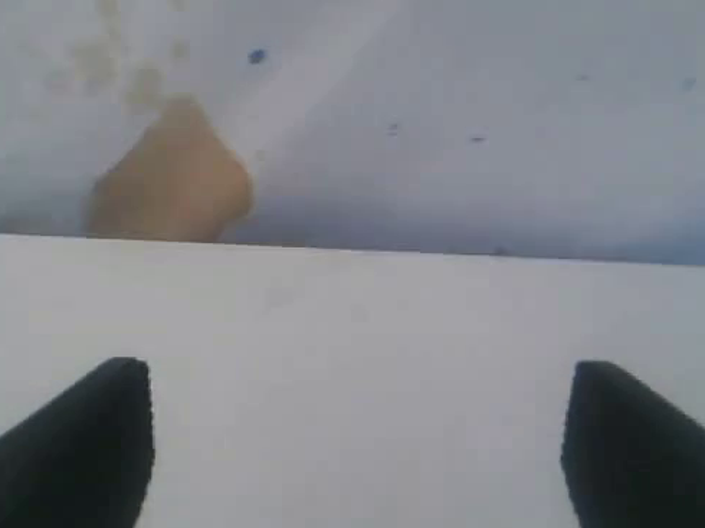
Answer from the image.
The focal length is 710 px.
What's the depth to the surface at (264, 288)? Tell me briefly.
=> It's about 50.6 cm away.
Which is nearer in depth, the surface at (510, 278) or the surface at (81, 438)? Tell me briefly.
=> I'd say the surface at (81, 438).
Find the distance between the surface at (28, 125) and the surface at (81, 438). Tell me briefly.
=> Around 40.6 cm, point to point.
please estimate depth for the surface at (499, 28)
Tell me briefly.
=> About 46.3 cm.
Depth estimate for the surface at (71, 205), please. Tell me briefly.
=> The depth is 49.5 cm.
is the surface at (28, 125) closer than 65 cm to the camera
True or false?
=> true
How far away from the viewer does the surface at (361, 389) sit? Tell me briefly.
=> It's 46.3 cm away.
